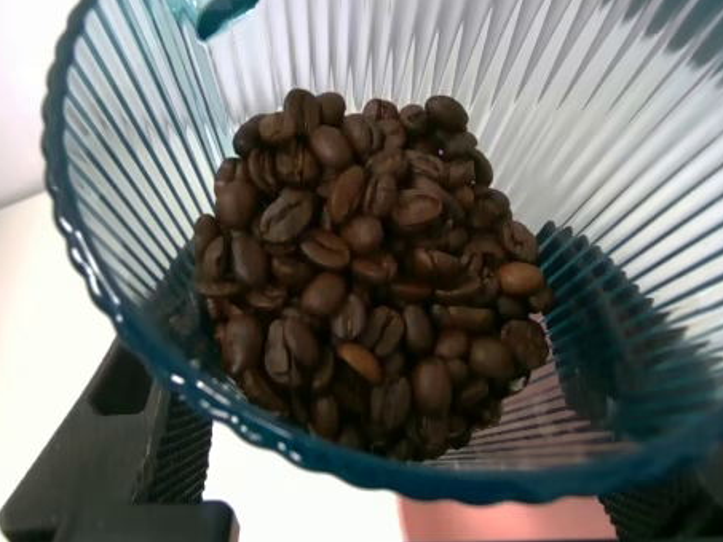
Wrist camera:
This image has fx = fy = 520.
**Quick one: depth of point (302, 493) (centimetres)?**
31.3 cm

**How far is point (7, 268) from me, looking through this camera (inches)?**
17.2 in

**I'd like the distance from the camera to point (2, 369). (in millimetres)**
396 mm

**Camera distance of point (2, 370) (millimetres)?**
395 mm

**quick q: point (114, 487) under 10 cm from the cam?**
yep

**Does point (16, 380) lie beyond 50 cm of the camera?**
nope

